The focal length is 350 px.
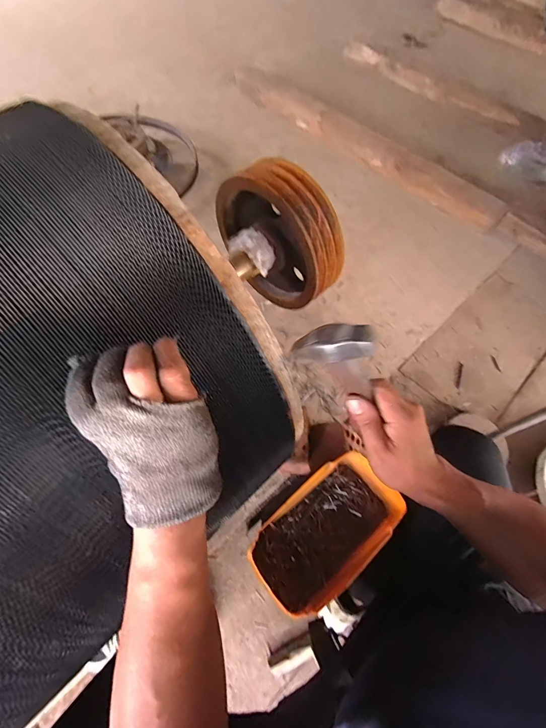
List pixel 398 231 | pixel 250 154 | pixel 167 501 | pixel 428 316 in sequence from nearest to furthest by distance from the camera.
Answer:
pixel 167 501 < pixel 428 316 < pixel 398 231 < pixel 250 154

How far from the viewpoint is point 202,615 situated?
279 millimetres

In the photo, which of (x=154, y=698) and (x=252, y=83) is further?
(x=252, y=83)

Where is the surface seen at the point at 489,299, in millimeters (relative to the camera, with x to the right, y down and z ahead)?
(757, -224, 1216)

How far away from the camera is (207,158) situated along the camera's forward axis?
4.482 ft

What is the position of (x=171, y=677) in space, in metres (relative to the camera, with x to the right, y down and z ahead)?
(-0.073, 0.226, 0.251)

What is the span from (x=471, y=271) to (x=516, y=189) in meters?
0.71

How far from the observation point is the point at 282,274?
77.5cm

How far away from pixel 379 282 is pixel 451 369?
1.232ft

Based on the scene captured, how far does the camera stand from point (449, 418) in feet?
3.27

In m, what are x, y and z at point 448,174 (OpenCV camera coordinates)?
(0.686, -0.741, 1.365)

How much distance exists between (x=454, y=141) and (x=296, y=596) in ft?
6.60

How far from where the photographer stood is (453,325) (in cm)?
116.2

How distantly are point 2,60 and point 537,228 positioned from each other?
8.250 feet

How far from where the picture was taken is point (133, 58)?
5.339 ft

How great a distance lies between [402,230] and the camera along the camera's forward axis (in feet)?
4.29

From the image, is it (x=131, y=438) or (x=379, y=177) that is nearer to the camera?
(x=131, y=438)

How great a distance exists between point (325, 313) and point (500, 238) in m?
0.78

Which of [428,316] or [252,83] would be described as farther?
[252,83]

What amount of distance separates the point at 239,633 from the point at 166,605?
0.64 m

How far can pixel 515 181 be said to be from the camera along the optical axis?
1.58 meters

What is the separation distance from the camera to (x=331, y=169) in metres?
1.40

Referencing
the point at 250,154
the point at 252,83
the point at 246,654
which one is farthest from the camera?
the point at 252,83
